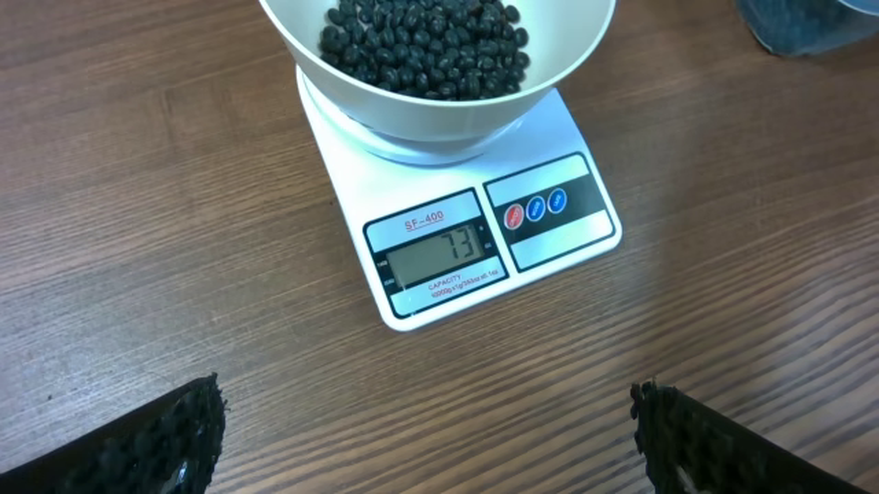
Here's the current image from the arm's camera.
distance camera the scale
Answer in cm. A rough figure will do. 25
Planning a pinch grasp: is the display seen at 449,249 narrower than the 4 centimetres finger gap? Yes
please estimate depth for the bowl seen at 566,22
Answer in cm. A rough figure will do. 24
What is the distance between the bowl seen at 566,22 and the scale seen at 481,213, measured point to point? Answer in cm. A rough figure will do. 11
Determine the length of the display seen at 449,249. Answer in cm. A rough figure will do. 5
